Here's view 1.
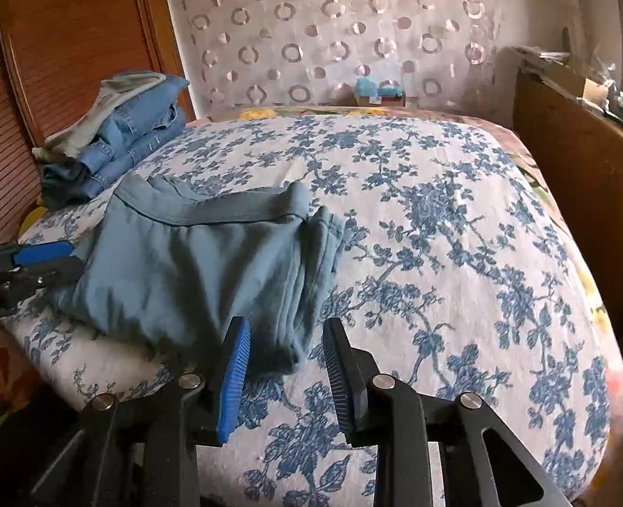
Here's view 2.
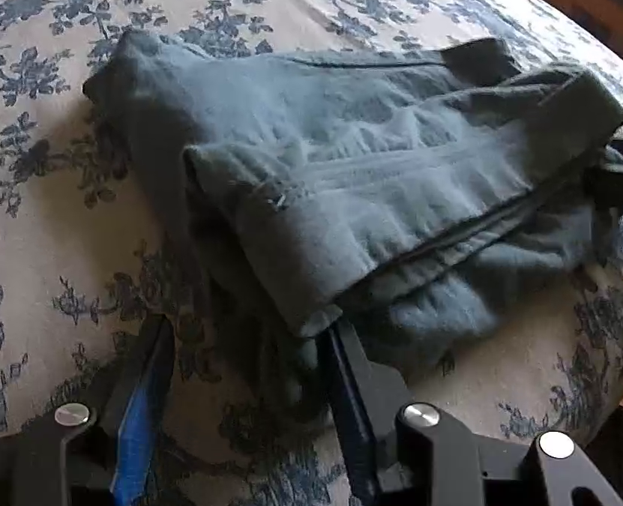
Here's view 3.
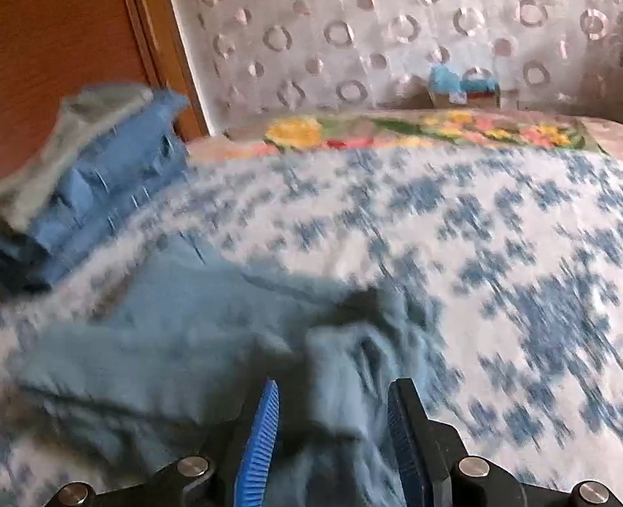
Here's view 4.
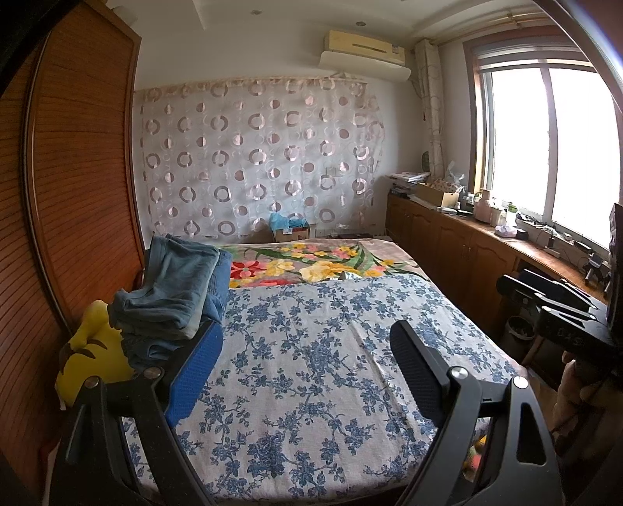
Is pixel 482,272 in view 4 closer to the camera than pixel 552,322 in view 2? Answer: nope
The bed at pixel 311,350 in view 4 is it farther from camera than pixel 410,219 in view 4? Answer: nope
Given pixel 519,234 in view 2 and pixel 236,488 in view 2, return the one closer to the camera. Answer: pixel 236,488 in view 2
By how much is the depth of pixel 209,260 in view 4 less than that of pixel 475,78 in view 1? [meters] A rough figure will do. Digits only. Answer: 1.11
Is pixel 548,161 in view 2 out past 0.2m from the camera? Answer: nope
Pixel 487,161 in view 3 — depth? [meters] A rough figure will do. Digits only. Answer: 0.41
